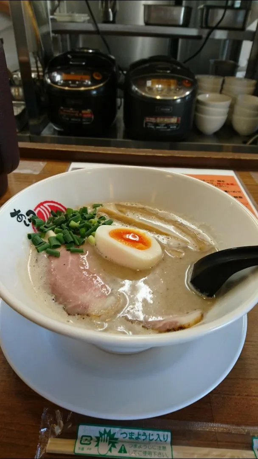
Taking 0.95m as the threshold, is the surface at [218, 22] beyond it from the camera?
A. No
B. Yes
B
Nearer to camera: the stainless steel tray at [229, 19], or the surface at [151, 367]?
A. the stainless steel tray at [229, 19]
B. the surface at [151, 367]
B
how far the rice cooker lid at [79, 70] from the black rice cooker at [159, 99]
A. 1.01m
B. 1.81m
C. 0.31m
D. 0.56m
C
